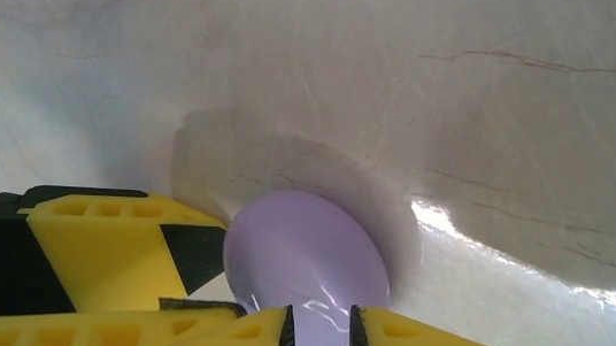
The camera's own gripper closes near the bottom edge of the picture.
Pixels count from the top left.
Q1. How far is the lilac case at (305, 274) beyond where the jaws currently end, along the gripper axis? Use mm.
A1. 19

